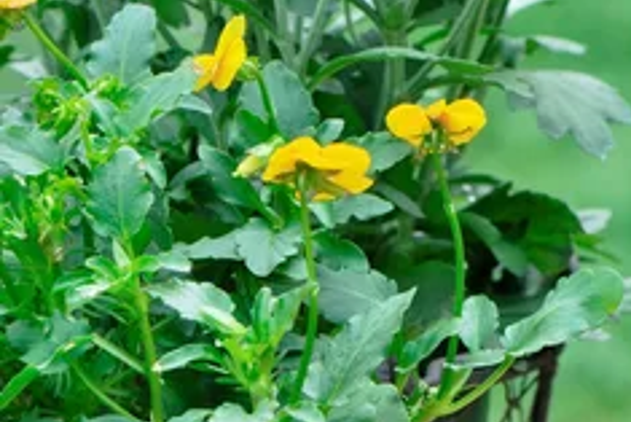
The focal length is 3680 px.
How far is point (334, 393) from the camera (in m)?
1.02
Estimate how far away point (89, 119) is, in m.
1.05
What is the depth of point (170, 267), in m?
1.01
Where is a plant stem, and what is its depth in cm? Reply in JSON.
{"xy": [457, 248], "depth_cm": 105.1}
